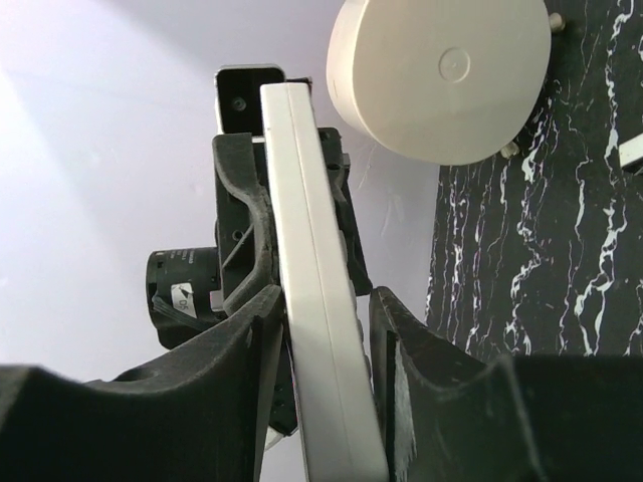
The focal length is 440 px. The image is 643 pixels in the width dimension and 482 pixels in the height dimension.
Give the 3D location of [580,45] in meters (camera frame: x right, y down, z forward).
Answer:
(0.291, -0.220, 0.471)

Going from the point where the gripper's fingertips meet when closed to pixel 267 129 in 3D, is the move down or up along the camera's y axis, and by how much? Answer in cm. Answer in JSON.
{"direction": "up", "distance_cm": 6.0}

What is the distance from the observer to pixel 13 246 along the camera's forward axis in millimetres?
664

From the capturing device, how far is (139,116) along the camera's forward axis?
71.3cm

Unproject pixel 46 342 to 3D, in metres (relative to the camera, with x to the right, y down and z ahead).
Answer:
(-0.404, 0.150, 0.660)

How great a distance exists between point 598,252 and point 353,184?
438 millimetres

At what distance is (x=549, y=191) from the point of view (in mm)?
485

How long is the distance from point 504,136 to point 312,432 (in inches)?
19.90

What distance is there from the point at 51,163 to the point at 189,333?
52.5 cm

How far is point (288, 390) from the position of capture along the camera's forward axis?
31.5 cm

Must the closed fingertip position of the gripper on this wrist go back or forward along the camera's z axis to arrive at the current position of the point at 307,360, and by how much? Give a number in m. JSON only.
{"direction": "back", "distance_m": 0.035}

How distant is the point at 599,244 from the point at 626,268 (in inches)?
1.58

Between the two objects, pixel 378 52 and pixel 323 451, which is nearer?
pixel 323 451

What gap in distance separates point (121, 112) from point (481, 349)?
650 mm

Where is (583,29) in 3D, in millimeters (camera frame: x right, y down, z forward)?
(294, -238, 471)

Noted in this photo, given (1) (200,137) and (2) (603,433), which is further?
(1) (200,137)

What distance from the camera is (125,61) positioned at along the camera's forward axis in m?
0.717

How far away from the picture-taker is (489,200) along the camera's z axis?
0.606 meters

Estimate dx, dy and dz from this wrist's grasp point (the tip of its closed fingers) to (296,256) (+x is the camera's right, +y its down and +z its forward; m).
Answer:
(-0.008, -0.014, -0.018)

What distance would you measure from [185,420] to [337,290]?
69mm

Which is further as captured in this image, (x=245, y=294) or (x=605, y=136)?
(x=605, y=136)

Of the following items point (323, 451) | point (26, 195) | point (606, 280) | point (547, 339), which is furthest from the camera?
point (26, 195)

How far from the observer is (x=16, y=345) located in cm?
65.3

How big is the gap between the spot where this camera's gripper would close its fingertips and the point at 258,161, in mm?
108

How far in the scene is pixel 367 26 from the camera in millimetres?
452

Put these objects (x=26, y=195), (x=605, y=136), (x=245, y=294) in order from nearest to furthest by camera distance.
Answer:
1. (x=245, y=294)
2. (x=605, y=136)
3. (x=26, y=195)

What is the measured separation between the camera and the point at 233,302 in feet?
0.634
